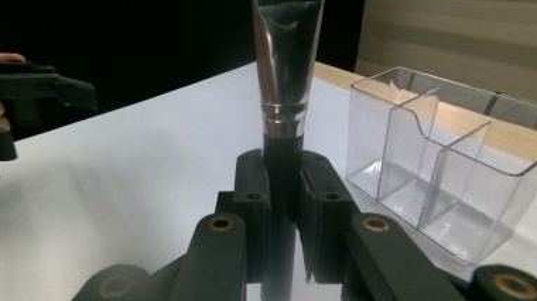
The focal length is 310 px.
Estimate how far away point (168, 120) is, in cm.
45.7
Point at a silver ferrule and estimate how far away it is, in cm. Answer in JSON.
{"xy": [287, 7], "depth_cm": 6.5}
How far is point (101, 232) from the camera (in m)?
0.29
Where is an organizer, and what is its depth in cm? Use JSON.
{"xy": [450, 160], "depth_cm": 19.5}
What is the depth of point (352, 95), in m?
0.25
